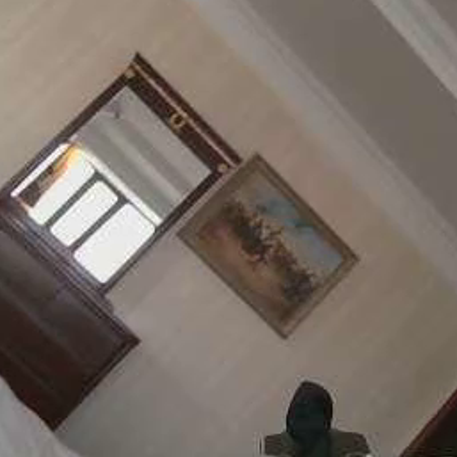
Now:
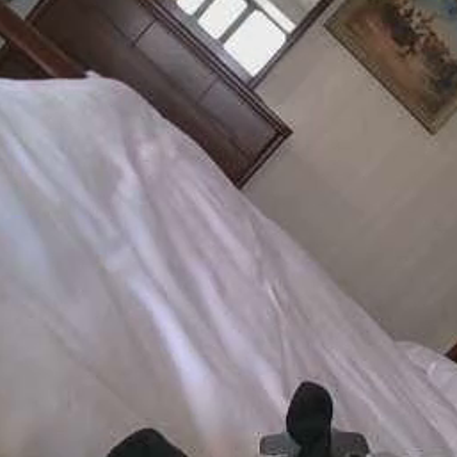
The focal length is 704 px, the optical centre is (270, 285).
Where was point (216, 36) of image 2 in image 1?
[68, 243]
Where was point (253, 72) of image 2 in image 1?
[103, 278]
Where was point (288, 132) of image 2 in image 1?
[136, 340]
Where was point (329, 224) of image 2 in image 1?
[182, 430]
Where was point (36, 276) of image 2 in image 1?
out of view
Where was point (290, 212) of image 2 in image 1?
[141, 418]
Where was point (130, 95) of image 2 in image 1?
out of view
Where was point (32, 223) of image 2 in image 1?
out of view
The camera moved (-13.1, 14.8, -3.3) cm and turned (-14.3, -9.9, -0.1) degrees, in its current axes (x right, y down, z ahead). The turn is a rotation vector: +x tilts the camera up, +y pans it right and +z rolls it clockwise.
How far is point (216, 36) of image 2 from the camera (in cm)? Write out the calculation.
In image 1: (68, 243)
Lens distortion: small
Corrected for the turn = (68, 243) rotated by (14.3, 9.9, 0.1) degrees = (189, 64)
Disparity in y = 64 - 36 = 28 px
Pixels from centre = 64 - 285 = -221 px
Depth = (focal length * move down - pixels from centre * move ahead) / disparity = (704 * 14.8 - (-221) * (-3.3)) / 28 = (10419.2 - 729.3) / 28 = 9689.9 / 28 = 346.1 cm
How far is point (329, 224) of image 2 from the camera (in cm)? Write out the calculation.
In image 1: (182, 430)
Lens distortion: small
Corrected for the turn = (182, 430) rotated by (14.3, 9.9, 0.1) degrees = (305, 251)
Disparity in y = 251 - 224 = 27 px
Pixels from centre = 251 - 285 = -34 px
Depth = (focal length * move down - pixels from centre * move ahead) / disparity = (704 * 14.8 - (-34) * (-3.3)) / 27 = (10419.2 - 112.2) / 27 = 10307 / 27 = 381.7 cm
